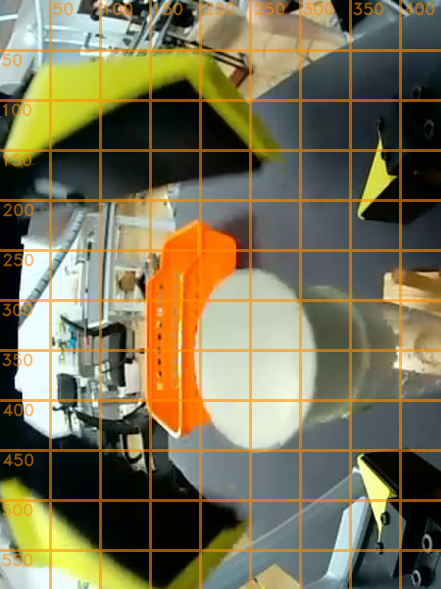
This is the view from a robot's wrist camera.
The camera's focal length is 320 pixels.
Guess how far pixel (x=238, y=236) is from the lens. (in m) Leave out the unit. 0.45
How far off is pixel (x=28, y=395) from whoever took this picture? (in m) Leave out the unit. 4.25
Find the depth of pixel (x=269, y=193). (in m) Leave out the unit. 0.40
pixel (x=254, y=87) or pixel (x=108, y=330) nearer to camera pixel (x=254, y=87)
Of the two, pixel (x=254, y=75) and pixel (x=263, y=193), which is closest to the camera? pixel (x=263, y=193)
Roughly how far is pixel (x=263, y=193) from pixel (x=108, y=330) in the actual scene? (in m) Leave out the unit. 2.35
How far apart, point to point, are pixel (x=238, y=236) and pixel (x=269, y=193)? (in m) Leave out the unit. 0.08
